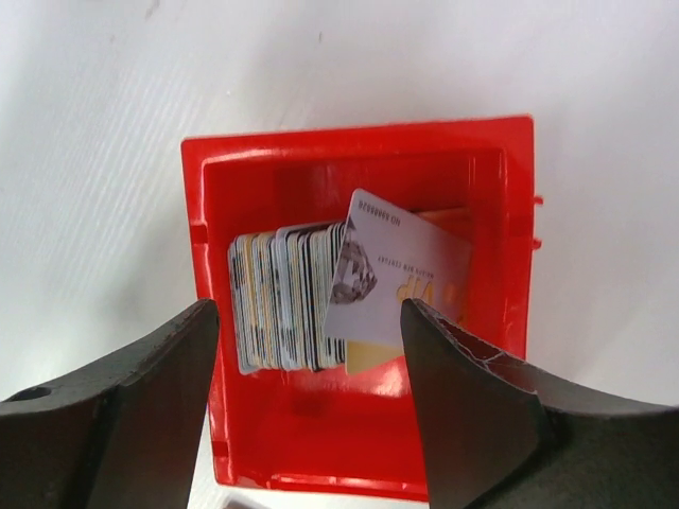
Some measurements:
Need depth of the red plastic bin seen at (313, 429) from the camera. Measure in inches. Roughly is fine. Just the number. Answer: 10
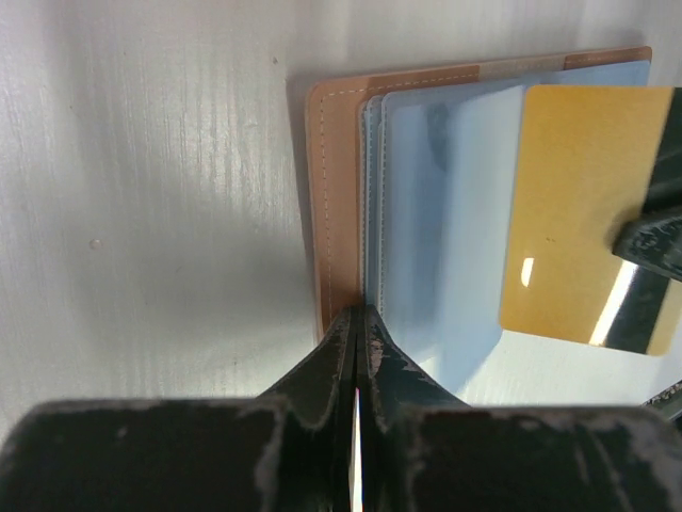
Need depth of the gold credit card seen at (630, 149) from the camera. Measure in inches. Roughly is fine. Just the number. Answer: 5
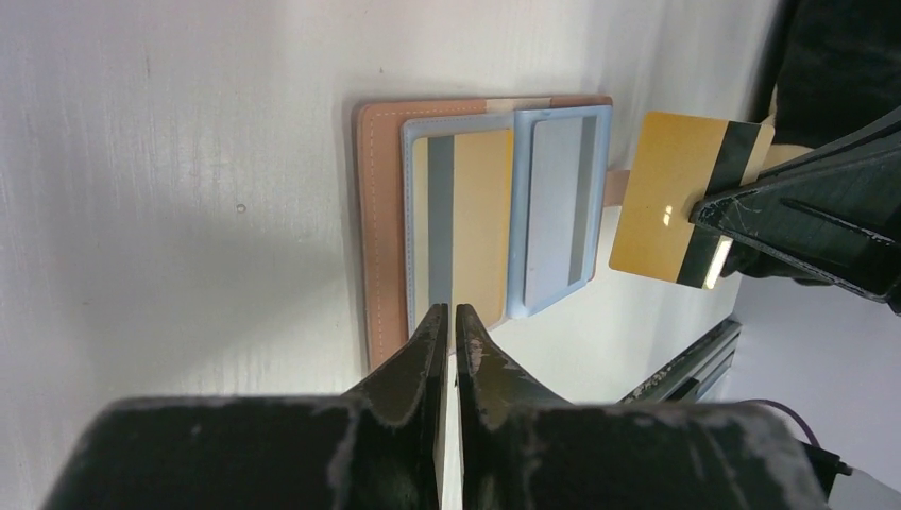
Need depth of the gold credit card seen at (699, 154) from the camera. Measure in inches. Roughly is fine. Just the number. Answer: 8
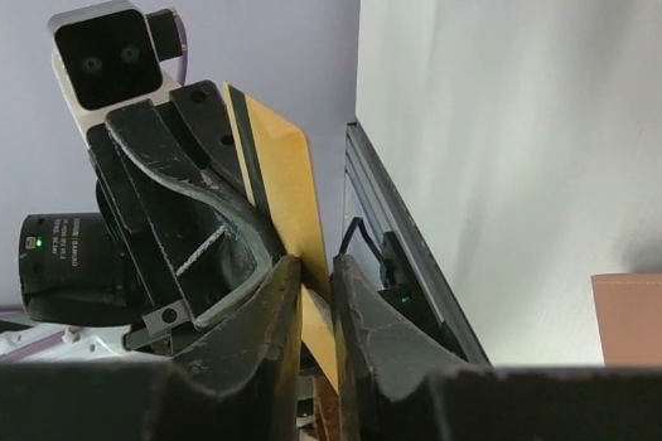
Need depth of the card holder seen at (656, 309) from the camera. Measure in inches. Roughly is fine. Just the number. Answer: 8
